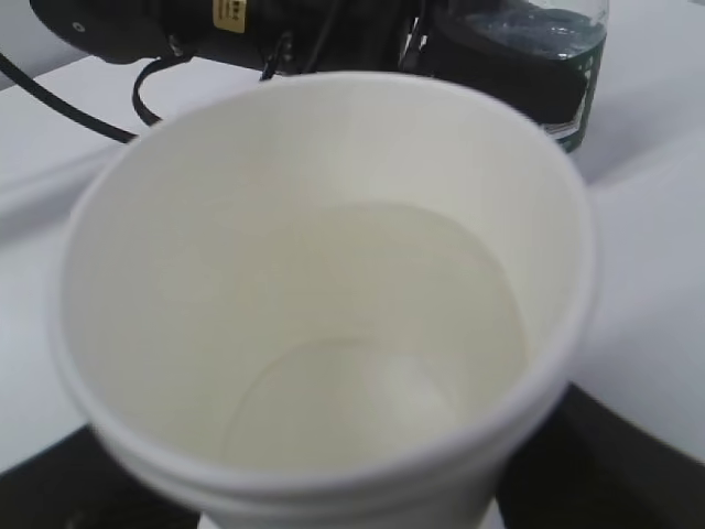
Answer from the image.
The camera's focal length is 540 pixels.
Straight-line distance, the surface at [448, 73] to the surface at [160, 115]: 12.3 inches.
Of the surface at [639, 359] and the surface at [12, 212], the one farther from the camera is the surface at [12, 212].
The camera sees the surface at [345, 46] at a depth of 9.2 inches.
